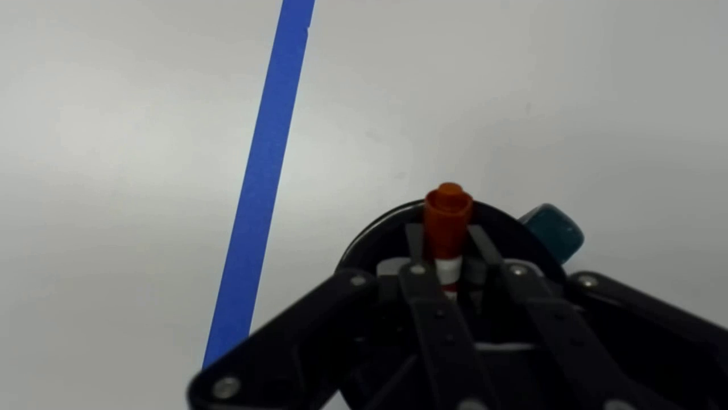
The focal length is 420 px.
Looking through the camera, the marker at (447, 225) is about 15.2 cm away.
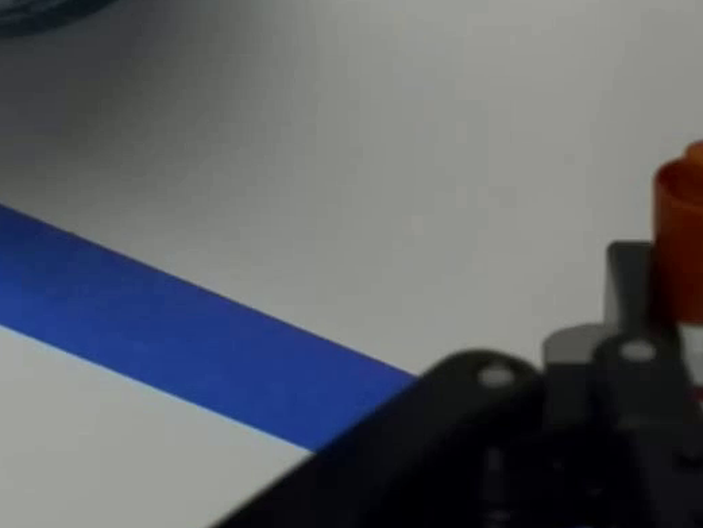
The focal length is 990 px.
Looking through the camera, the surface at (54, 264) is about 23.1 cm away.
